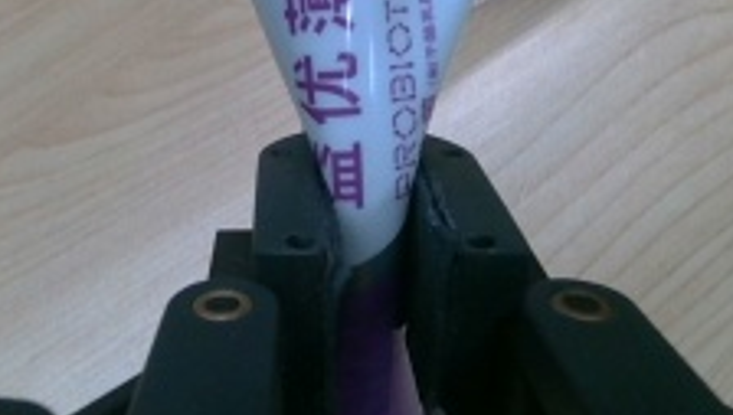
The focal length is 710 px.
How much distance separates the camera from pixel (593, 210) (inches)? 9 inches
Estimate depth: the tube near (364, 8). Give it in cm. 8 centimetres
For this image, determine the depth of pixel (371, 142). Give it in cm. 8 centimetres
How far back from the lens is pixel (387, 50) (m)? 0.08 metres
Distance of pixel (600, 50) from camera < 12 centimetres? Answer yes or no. no
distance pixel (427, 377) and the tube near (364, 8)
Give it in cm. 5 centimetres
